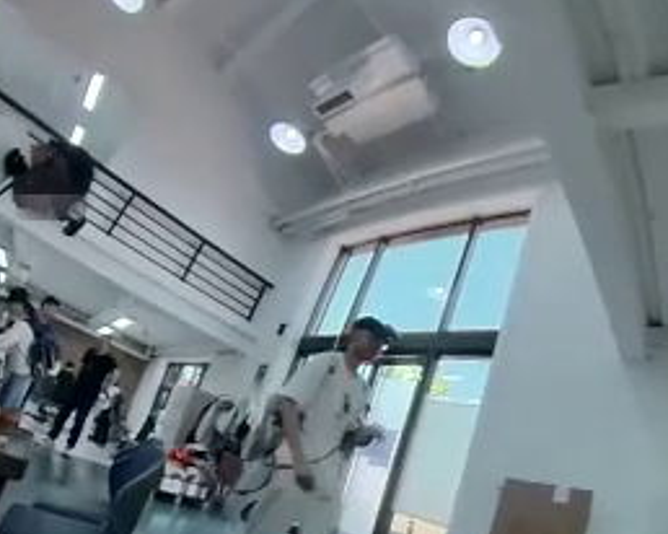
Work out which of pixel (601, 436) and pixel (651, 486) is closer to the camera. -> pixel (651, 486)
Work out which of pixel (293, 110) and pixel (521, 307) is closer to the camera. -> pixel (521, 307)
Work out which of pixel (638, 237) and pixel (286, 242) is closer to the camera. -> pixel (638, 237)
